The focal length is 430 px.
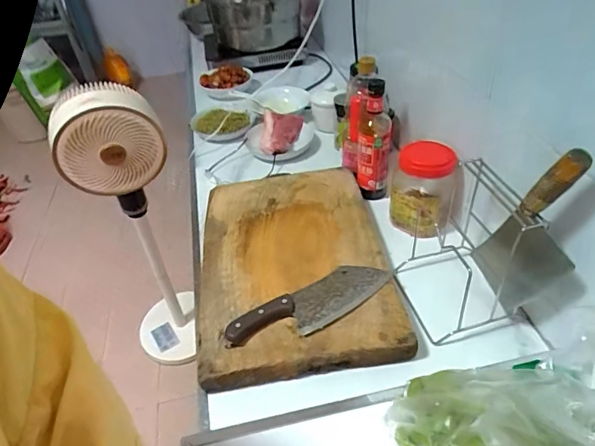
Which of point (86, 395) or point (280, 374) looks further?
point (280, 374)

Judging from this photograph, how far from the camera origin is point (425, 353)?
2.031ft

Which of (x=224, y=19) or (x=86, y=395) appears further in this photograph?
(x=224, y=19)

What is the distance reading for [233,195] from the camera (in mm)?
875

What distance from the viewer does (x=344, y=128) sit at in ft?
3.108

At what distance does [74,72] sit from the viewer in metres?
2.375

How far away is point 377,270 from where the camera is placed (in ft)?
2.315

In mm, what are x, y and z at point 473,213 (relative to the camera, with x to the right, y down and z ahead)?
(283, -15, 692)

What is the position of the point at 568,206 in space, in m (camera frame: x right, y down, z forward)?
(0.336, -0.020, 0.530)

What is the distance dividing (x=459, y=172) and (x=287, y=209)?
32.6 centimetres

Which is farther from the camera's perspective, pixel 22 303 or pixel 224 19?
pixel 224 19

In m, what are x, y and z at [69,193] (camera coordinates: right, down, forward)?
(-1.340, -0.175, 2.520)

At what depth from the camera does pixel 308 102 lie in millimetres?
1117

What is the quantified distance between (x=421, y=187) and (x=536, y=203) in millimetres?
292

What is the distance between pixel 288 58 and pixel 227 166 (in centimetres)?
46.1

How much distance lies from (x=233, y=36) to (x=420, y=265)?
3.257 feet

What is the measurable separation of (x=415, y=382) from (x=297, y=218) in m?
0.415

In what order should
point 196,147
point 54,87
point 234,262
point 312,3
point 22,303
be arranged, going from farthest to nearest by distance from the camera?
point 54,87 > point 312,3 > point 196,147 > point 234,262 > point 22,303

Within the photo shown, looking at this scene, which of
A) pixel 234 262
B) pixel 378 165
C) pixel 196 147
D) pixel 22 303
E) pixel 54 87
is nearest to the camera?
pixel 22 303

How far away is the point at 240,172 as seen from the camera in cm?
102.2

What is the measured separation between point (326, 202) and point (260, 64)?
696 mm

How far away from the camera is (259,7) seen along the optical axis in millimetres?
1268

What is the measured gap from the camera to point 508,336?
660 mm
